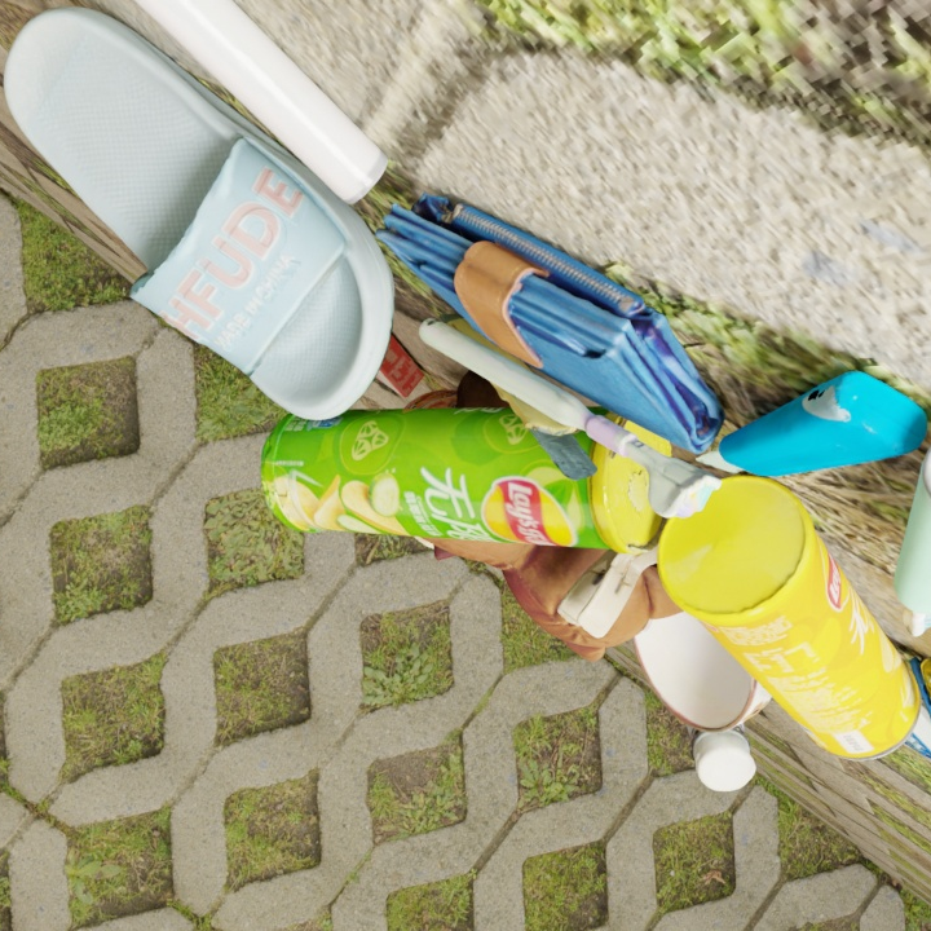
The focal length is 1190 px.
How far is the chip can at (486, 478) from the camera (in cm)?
60.9
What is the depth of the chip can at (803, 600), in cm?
59.8
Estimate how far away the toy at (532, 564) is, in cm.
72.8
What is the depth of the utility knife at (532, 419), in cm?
56.1
